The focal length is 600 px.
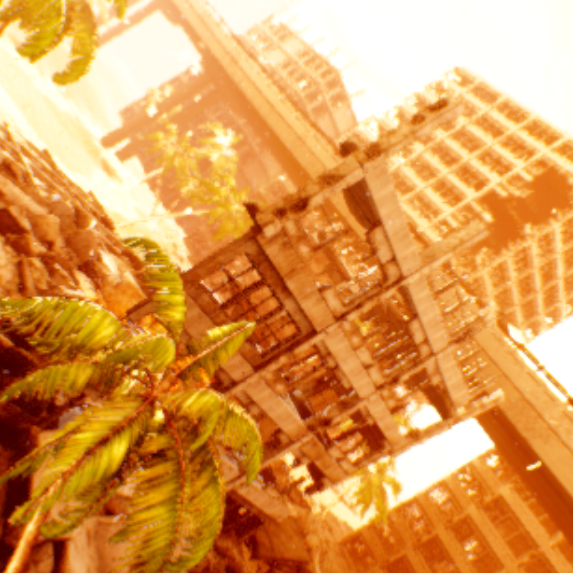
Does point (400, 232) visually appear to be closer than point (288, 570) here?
Yes

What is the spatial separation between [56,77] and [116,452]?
65.3 feet

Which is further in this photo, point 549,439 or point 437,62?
point 437,62

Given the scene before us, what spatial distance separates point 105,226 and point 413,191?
3658 cm

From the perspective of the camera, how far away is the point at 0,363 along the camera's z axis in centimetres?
1847

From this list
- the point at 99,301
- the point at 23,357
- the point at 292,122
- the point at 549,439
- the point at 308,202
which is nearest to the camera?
the point at 308,202

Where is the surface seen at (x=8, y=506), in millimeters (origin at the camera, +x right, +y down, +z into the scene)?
(-6764, 5335, 14569)

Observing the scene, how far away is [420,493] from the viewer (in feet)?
183

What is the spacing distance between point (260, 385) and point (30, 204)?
15.9 meters

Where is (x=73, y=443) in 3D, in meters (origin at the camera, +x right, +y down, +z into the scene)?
(-3.29, 2.41, 9.24)

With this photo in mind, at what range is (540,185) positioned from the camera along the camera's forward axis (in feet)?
224

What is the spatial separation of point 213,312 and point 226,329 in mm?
4862

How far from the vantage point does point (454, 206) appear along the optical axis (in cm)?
6337

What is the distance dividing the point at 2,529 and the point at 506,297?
67.2 meters

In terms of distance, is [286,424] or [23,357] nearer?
[23,357]

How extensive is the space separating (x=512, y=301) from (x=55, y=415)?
62797mm

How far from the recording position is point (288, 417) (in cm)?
2137

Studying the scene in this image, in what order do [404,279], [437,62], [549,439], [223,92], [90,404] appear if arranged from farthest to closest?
[223,92]
[437,62]
[549,439]
[90,404]
[404,279]

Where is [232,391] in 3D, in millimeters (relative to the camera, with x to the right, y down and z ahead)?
(-1716, 3282, 18964)

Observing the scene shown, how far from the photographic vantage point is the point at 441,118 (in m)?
15.1

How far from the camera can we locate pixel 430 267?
18.9 metres

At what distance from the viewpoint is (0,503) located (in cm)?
1444

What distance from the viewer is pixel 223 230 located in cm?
5605
